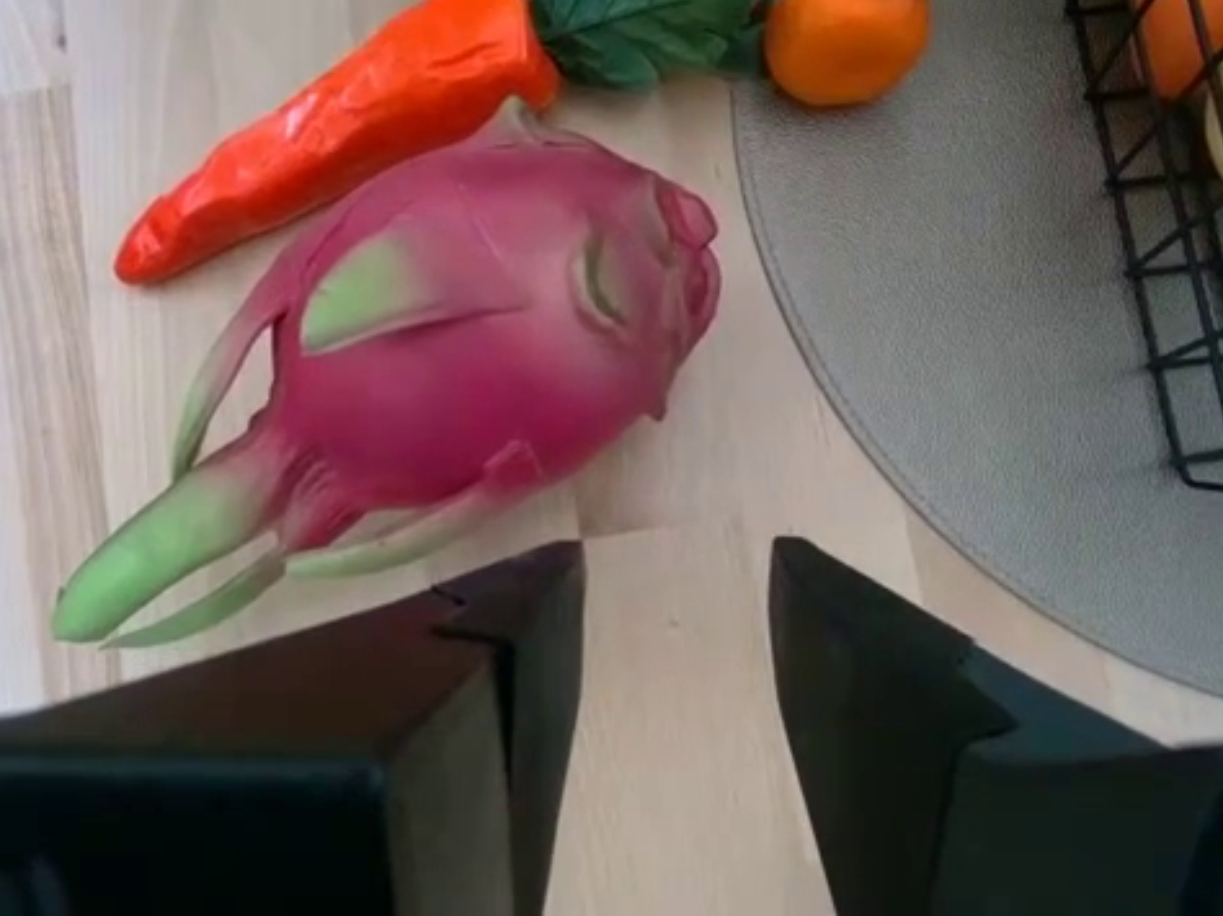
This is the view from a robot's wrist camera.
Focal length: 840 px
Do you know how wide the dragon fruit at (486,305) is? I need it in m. ~0.073 m
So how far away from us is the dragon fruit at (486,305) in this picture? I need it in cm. ~16.1 cm
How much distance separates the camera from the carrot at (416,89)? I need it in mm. ~230 mm
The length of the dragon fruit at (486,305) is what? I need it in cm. ~14.4 cm
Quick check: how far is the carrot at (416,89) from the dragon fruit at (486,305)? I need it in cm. ~10.3 cm
